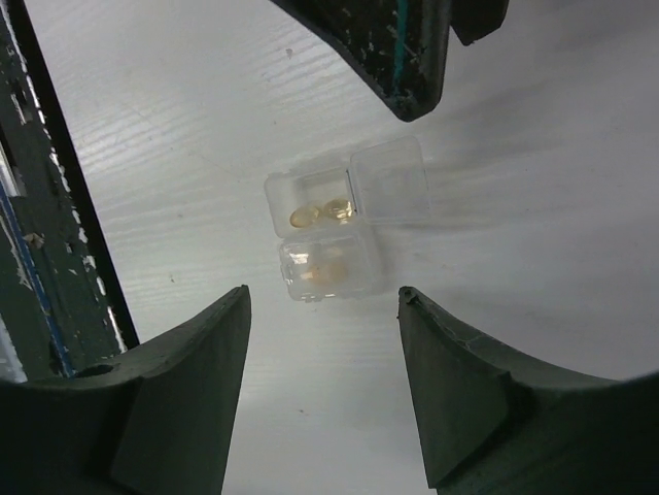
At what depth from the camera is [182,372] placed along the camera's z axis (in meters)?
0.080

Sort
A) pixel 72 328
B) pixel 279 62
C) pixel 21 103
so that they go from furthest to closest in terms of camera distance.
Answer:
pixel 72 328 → pixel 21 103 → pixel 279 62

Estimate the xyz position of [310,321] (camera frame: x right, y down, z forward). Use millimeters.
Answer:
(-10, 37, 206)

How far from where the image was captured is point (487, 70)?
0.151 m

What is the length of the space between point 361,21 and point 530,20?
87mm

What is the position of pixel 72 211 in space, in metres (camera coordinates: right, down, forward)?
(-0.160, -0.023, 0.248)

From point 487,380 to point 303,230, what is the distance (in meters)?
0.135

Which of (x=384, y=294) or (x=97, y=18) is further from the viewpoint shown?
(x=97, y=18)

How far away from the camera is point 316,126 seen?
180 mm

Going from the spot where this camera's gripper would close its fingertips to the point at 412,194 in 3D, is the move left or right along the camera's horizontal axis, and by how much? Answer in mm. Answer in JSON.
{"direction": "right", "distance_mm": 37}

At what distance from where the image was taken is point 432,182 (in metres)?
0.168

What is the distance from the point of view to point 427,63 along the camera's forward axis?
0.303 ft

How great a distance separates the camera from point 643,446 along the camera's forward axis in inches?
1.57

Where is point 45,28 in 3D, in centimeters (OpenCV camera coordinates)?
(-15.9, -12.4, 22.4)

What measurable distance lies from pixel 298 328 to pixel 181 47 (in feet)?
0.497

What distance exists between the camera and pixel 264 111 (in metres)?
0.188

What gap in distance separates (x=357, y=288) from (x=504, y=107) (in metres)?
0.098

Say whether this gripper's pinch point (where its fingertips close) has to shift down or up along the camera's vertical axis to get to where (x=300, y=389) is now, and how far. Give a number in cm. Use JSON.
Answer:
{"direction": "down", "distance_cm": 6.0}

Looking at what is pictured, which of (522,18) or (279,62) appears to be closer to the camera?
(522,18)

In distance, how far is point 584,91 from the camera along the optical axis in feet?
0.463

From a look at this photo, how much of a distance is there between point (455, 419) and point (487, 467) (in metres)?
0.014

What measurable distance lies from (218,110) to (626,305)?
19.5 centimetres

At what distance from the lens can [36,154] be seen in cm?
24.8

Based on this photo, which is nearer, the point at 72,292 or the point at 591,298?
the point at 591,298

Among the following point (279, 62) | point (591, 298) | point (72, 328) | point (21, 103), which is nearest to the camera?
point (591, 298)

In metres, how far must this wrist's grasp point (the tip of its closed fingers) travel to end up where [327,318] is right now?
0.056

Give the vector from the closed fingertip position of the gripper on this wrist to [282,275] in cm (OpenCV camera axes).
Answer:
(-2.2, -0.3, 5.6)
